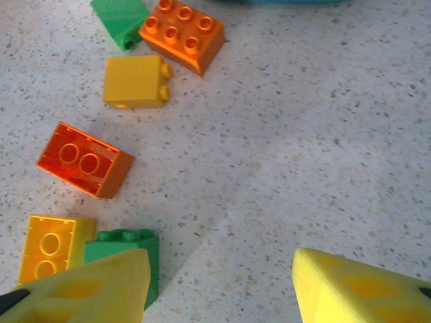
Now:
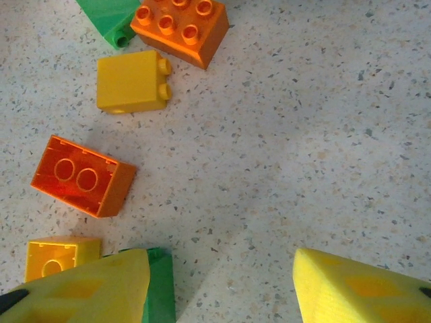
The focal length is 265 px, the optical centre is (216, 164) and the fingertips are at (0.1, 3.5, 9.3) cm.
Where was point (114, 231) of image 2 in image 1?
[108, 213]
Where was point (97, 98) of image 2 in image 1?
[103, 93]
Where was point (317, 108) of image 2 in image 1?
[295, 118]
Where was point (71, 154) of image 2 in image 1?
[76, 140]
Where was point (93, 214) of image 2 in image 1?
[92, 195]
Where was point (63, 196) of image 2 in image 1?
[66, 177]
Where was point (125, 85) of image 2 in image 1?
[130, 83]
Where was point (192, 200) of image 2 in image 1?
[181, 190]
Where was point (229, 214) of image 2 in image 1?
[212, 204]
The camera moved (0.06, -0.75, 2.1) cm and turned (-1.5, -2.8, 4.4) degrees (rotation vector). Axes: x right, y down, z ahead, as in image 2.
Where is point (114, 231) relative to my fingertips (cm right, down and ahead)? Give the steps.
In image 1: (108, 213)
Lens distortion: small
Corrected for the turn = (108, 213) rotated by (1.5, 2.8, -4.4) degrees = (127, 212)
Shift in y = 212 - 231 = -19 px
Pixels from centre = 212 - 164 = 48 px
Depth = (focal length · move down - pixels from centre · move ahead) / shift = (265 · (-0.75) - 48 · 2.1) / (-19) = (-198.75 - 100.8) / (-19) = -299.55 / (-19) = 15.8 cm
Right of the camera ≈ -6.2 cm
Down from the camera ≈ 4.1 cm
From the fingertips = (right, down, depth) - fingertips = (-6.2, 4.1, 15.8) - (0.1, 3.5, 9.3) = (-6.3, 0.6, 6.5) cm
Would closing now pinch that exact spot? no
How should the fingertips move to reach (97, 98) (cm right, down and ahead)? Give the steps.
In image 1: (103, 93)
Lens distortion: small
Corrected for the turn = (103, 93) rotated by (1.5, 2.8, -4.4) degrees = (112, 95)
Shift in x = 112 - 97 = 15 px
Pixels from centre = 112 - 216 = -104 px
Depth = (focal length · move right - pixels from centre · move ahead) / shift = (265 · 0.06 - (-104) · 2.1) / 15 = (15.9 - (-218.4)) / 15 = 234.3 / 15 = 15.6 cm
Right of the camera = (x - centre x) · depth / focal length = (97 - 216) · 15.6 / 265 = -7.0 cm
Down from the camera = (y - centre y) · depth / focal length = (98 - 164) · 15.6 / 265 = -3.9 cm
From the fingertips = (right, down, depth) - fingertips = (-7.0, -3.9, 15.6) - (0.1, 3.5, 9.3) = (-7.1, -7.4, 6.3) cm
Would closing now pinch that exact spot? no
